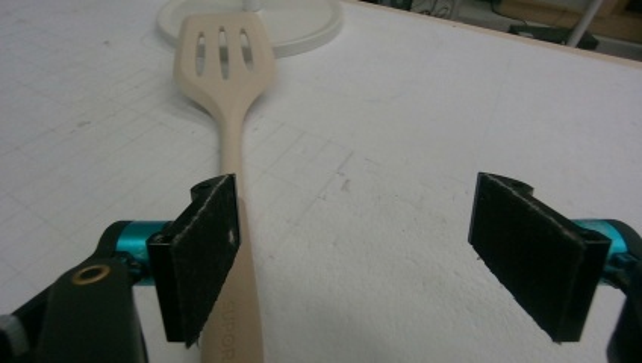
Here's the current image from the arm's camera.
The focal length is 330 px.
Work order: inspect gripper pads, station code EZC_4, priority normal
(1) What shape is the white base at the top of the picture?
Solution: The white base is round.
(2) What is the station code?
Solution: EZC_4
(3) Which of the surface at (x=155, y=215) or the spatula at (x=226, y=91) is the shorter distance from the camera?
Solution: surface at (x=155, y=215)
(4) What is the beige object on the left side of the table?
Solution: A slotted spatula
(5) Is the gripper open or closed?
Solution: The gripper is open.
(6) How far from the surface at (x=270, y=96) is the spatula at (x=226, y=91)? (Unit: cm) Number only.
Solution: 4.0
